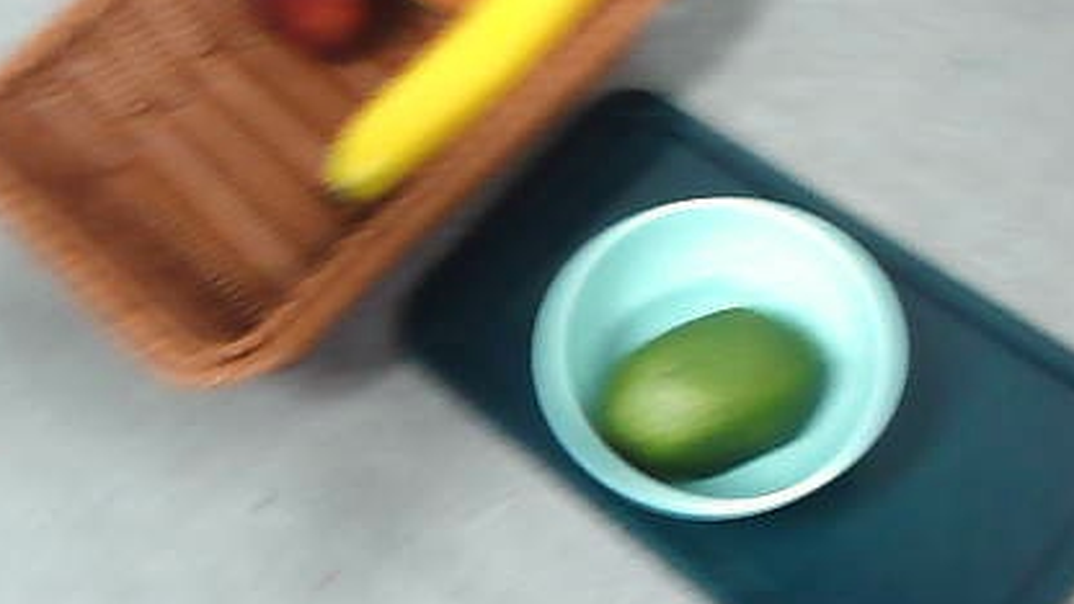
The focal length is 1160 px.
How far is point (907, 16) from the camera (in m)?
0.515
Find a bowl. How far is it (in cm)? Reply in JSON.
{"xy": [600, 334], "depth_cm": 44.2}
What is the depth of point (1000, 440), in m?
0.438
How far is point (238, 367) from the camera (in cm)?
42.9
